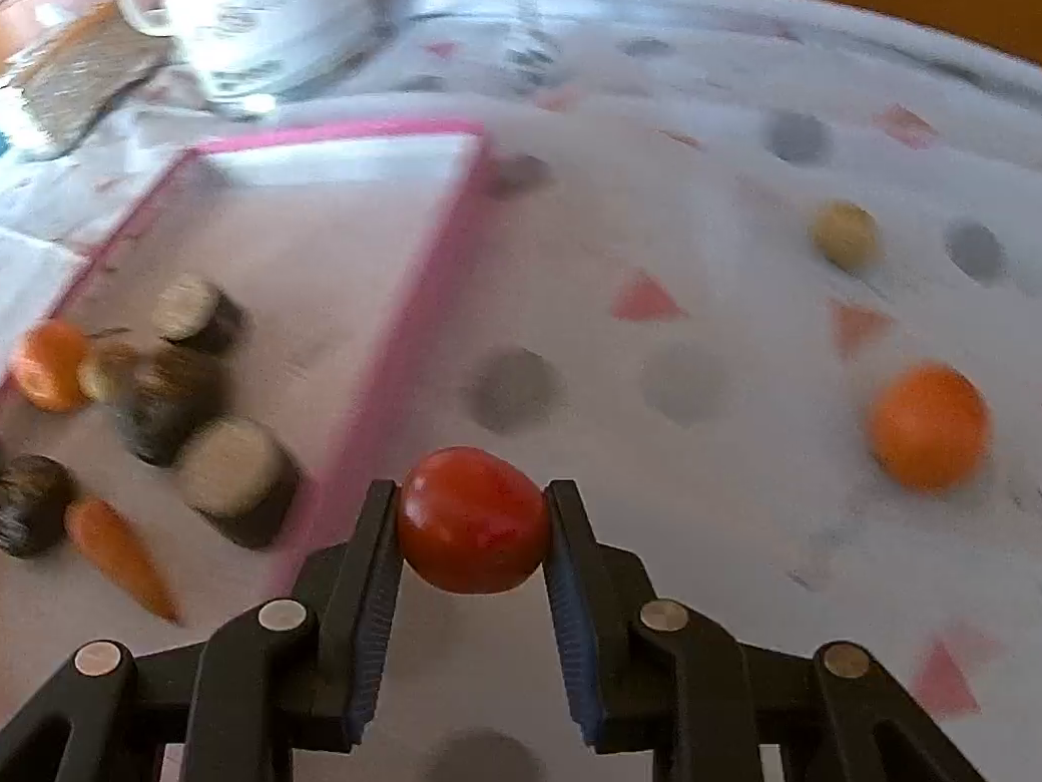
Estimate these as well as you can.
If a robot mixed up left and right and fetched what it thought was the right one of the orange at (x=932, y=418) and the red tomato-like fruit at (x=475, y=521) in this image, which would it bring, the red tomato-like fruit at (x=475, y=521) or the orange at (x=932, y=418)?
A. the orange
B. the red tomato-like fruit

B

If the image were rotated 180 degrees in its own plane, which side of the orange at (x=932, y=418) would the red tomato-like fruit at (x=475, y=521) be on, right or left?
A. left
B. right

B

